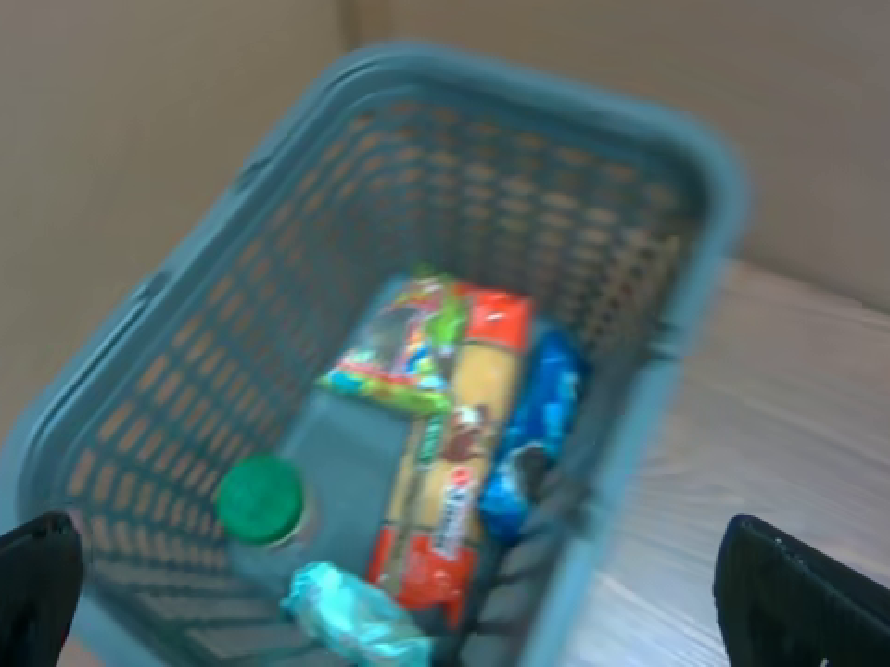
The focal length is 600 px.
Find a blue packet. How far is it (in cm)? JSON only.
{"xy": [525, 454], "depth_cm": 51.0}
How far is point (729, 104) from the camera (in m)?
0.542
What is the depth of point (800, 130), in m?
0.526
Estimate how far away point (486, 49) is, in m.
0.644
